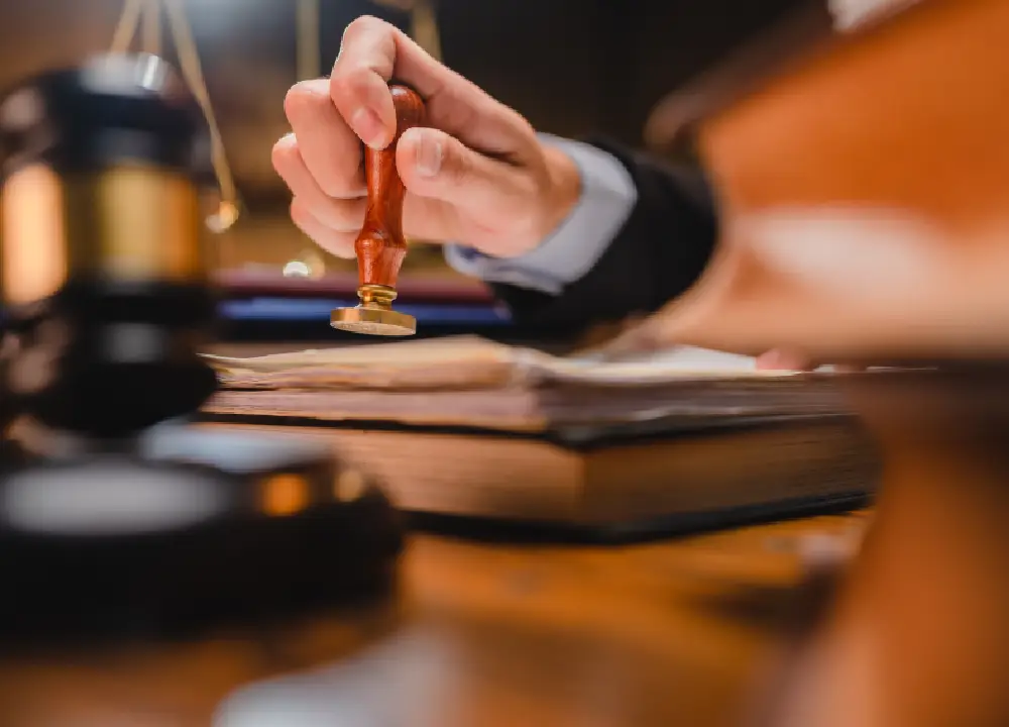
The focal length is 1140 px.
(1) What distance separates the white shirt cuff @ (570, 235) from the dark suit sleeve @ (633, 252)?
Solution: 5.2 centimetres or so.
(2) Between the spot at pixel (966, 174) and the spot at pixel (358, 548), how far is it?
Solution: 11.3 centimetres
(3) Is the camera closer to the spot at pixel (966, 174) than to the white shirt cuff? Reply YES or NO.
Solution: YES.
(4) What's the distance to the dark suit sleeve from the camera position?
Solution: Looks like 48.9 centimetres.
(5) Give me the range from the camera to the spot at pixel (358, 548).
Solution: Roughly 19.7 centimetres.
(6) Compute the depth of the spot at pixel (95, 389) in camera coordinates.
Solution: 19.5 centimetres.
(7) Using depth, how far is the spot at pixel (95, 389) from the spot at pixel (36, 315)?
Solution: Somewhere around 1.6 centimetres.
